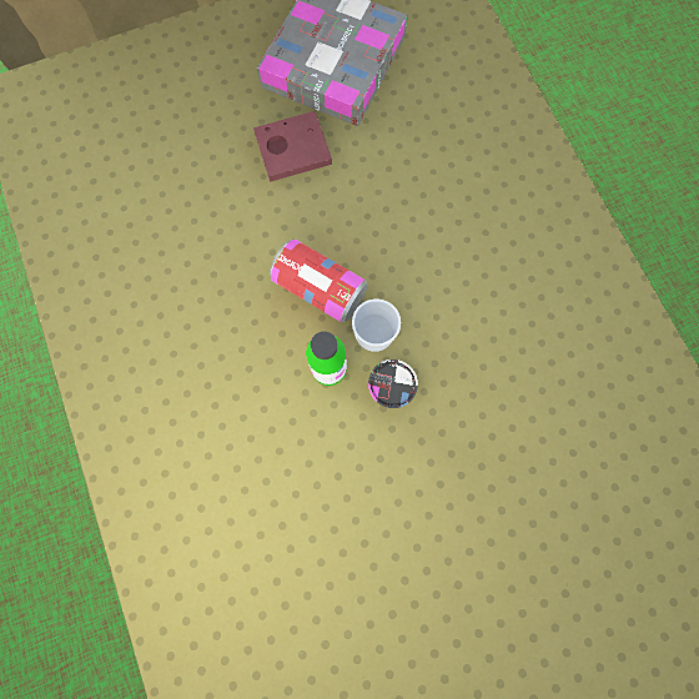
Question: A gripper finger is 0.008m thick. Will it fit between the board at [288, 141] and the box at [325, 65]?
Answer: yep

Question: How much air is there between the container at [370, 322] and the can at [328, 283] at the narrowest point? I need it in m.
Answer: 0.007

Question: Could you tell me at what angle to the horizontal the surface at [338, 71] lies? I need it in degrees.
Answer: 0

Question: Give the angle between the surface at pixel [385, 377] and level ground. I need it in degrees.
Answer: 1

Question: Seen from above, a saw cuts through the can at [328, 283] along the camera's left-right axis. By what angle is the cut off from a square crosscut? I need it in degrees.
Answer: 58

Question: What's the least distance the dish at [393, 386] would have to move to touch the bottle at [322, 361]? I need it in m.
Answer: 0.033

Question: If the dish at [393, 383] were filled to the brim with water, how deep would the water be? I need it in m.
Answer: 0.009

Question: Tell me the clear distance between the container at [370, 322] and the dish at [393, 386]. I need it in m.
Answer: 0.016

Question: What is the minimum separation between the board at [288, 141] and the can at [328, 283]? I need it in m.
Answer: 0.122

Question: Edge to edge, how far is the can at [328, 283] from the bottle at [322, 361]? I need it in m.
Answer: 0.037

